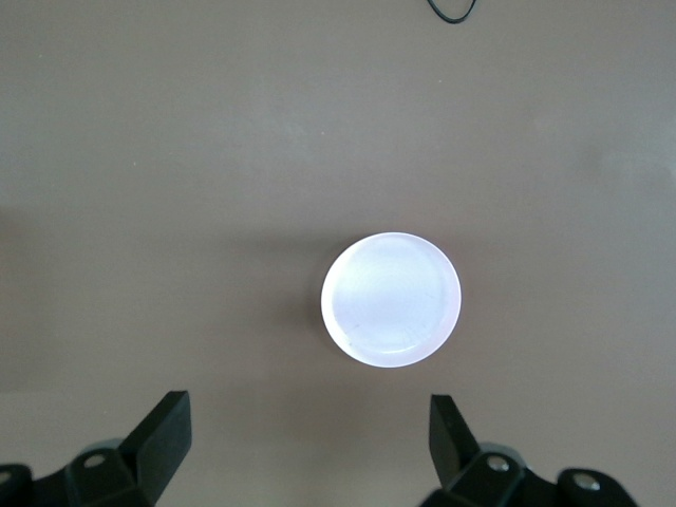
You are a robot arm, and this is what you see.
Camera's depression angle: 80°
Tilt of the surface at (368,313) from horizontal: 1°
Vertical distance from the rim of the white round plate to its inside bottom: 0.4 inches
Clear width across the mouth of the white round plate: 6.8 inches
